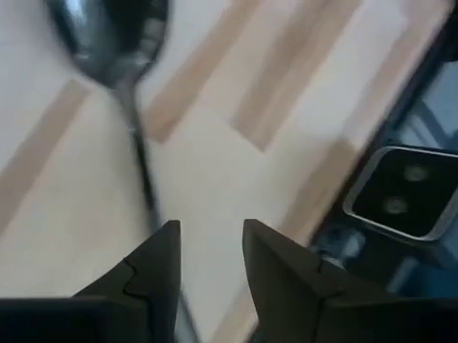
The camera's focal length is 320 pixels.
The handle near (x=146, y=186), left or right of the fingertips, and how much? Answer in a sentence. The lateral shift required before the jaws line up with the handle near (x=146, y=186) is 1 inch left.
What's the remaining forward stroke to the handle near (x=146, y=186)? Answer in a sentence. The forward distance from the fingertips along the tool axis to the handle near (x=146, y=186) is 1 inch.
